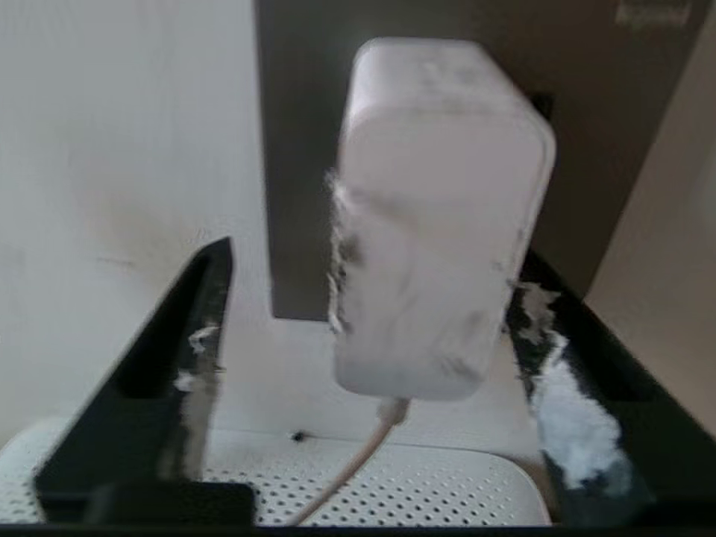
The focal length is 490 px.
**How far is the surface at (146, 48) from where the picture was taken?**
about 130 millimeters

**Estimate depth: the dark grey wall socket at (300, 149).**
about 148 millimeters

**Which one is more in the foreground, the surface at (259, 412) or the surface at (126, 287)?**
the surface at (126, 287)

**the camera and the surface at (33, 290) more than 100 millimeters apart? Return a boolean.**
true

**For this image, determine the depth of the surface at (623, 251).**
about 178 millimeters

